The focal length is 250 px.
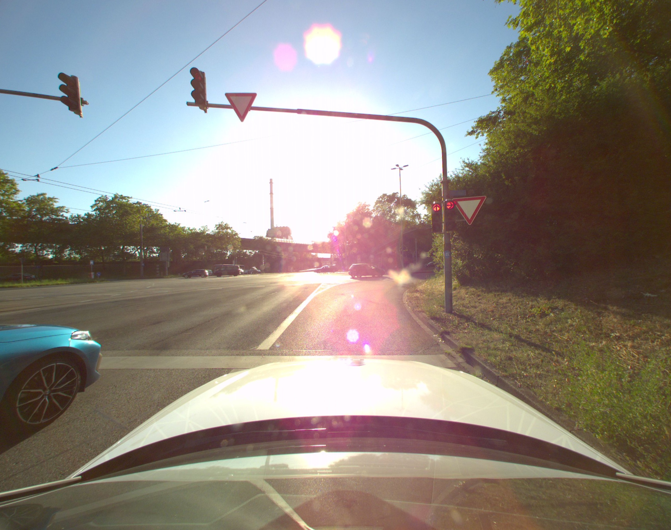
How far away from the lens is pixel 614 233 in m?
5.75

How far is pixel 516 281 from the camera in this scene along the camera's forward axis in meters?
7.92

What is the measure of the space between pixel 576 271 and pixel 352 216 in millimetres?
73566

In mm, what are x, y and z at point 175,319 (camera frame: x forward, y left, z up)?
(7316, 4811, -1611)

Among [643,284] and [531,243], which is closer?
[643,284]

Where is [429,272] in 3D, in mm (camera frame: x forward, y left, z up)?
(32775, -11662, -1189)

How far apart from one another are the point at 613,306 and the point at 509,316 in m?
1.72

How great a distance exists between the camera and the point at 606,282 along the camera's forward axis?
5416 millimetres

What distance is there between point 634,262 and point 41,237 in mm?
79438

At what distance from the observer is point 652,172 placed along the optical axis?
6.28 meters

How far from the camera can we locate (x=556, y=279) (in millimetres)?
6675

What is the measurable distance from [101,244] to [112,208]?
8302 mm

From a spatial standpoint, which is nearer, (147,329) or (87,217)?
(147,329)

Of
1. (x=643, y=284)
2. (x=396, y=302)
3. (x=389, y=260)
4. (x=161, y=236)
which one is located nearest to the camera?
(x=643, y=284)

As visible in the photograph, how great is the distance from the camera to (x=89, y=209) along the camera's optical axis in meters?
55.2

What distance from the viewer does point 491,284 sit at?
347 inches

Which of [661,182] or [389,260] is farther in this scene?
[389,260]

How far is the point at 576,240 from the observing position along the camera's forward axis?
252 inches

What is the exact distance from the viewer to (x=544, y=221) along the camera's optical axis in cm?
728

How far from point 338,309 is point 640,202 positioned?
829cm

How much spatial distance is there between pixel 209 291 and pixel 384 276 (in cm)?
1726

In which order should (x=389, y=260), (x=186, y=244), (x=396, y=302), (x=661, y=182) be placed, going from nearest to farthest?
1. (x=661, y=182)
2. (x=396, y=302)
3. (x=186, y=244)
4. (x=389, y=260)

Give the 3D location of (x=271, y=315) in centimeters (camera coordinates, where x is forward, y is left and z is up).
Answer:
(766, 209, -155)
